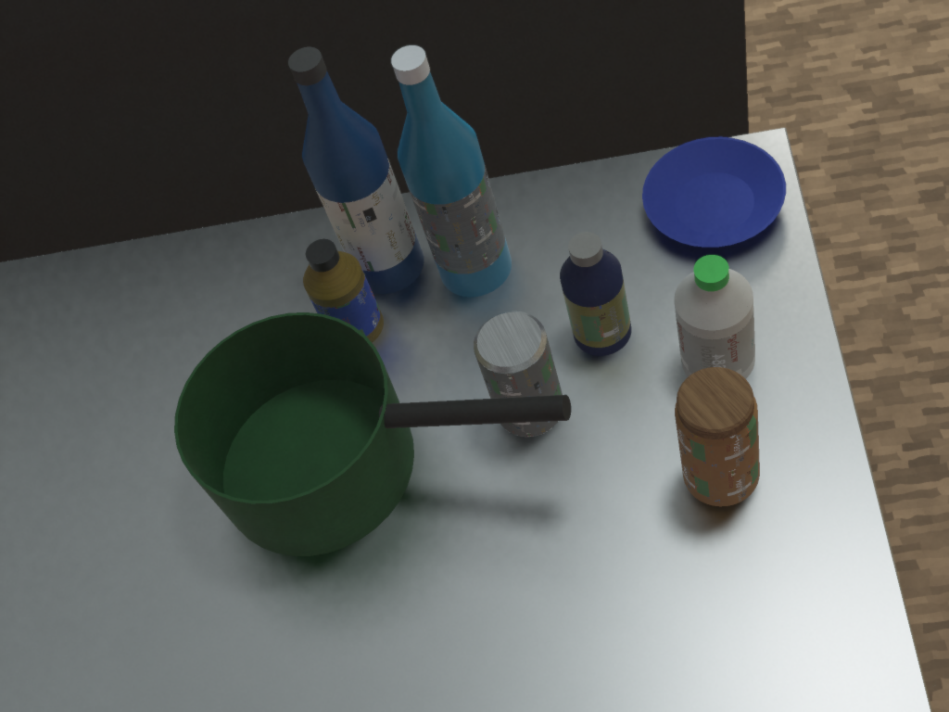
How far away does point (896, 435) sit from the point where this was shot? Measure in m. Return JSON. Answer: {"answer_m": 2.21}
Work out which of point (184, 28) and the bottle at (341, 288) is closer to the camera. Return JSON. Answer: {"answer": "bottle at (341, 288)"}
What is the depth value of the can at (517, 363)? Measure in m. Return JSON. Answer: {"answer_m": 1.16}
